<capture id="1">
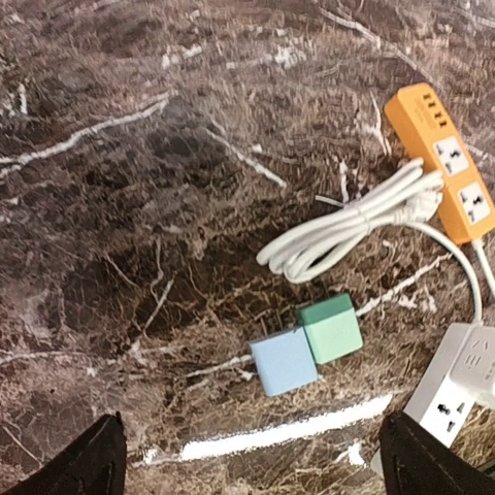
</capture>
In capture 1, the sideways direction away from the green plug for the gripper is left.
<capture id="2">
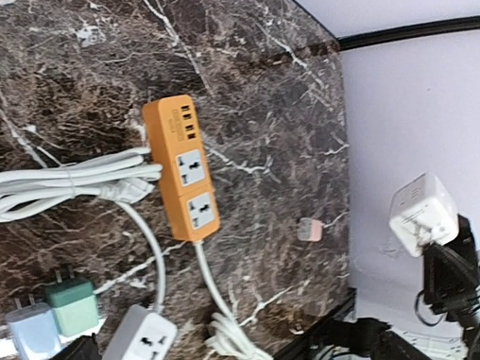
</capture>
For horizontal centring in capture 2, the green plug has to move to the right.
